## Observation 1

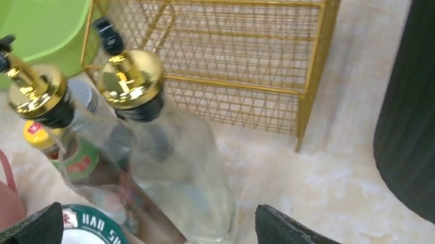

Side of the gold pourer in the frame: left.
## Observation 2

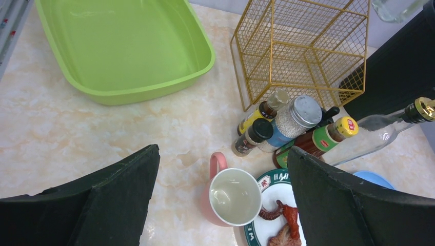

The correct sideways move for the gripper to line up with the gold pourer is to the right.
